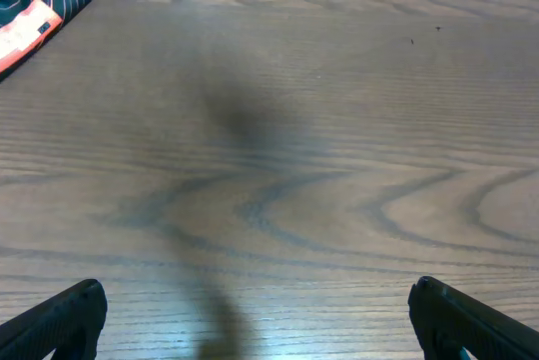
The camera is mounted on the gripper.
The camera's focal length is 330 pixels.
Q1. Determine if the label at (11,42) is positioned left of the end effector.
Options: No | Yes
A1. Yes

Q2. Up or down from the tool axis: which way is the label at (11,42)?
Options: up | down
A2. up

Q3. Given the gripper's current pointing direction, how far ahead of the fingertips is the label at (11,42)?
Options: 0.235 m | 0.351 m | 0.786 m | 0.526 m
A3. 0.235 m

